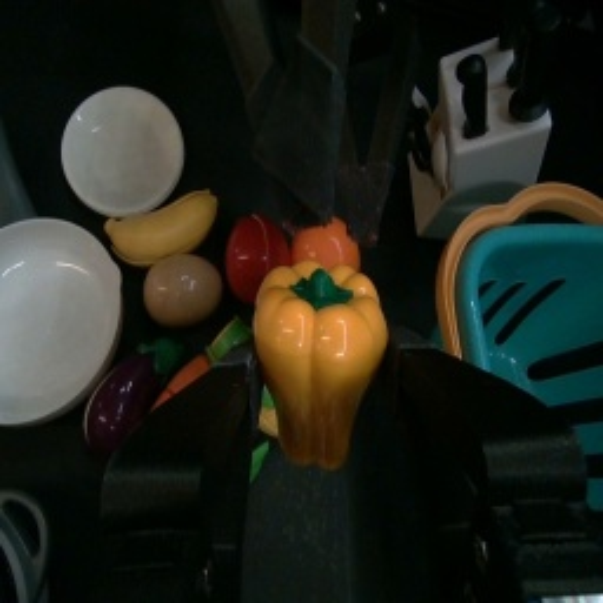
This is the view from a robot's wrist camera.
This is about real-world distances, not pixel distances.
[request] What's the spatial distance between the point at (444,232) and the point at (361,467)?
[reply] 191 millimeters
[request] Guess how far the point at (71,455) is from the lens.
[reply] 275 millimeters
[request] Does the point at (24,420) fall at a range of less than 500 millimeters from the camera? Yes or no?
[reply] yes
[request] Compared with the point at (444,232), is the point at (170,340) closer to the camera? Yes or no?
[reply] yes
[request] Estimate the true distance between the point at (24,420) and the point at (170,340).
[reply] 107 millimeters
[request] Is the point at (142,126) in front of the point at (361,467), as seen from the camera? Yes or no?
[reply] no
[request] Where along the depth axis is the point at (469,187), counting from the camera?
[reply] 315 millimeters
